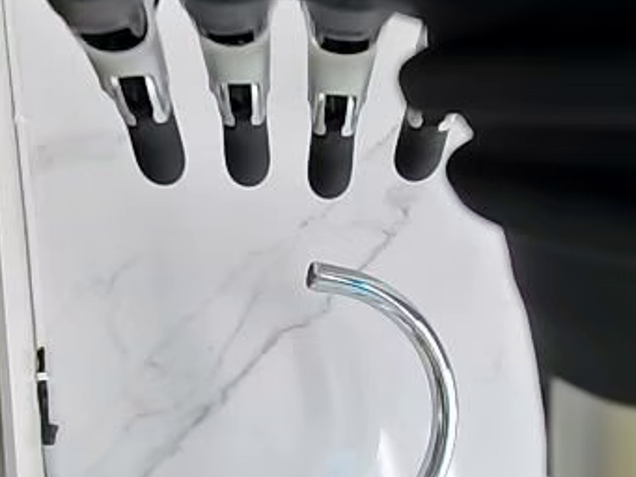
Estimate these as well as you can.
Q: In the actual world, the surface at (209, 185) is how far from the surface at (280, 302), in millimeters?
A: 127 millimeters
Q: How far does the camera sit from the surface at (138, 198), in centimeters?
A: It's roughly 52.4 centimeters from the lens.
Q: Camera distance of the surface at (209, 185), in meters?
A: I'd say 0.540 meters.
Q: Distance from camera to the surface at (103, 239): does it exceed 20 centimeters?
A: yep
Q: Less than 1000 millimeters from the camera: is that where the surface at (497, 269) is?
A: yep
